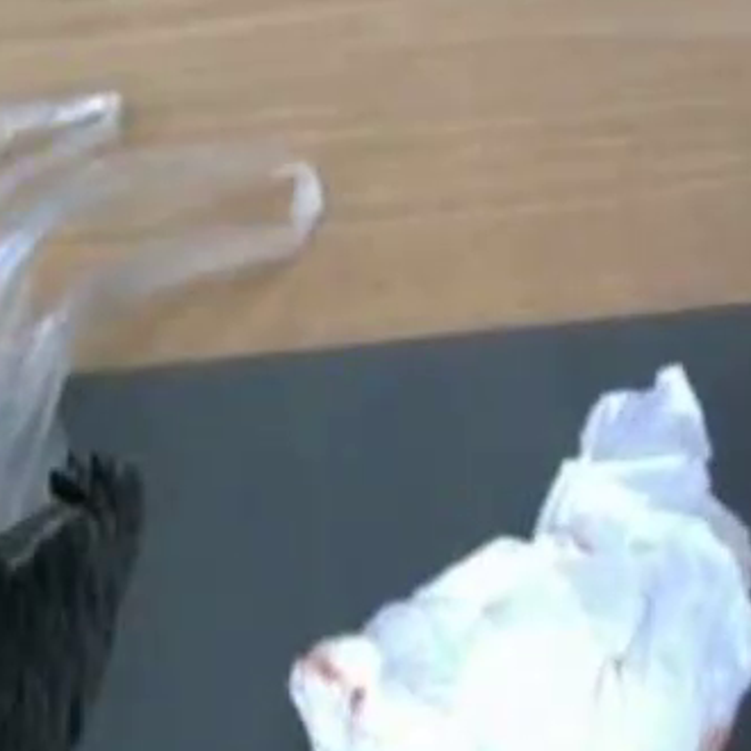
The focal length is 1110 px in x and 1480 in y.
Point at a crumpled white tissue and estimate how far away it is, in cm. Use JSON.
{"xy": [545, 718], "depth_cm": 16.4}
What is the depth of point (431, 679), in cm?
16.7
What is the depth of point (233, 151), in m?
0.280
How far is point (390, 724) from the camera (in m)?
0.164
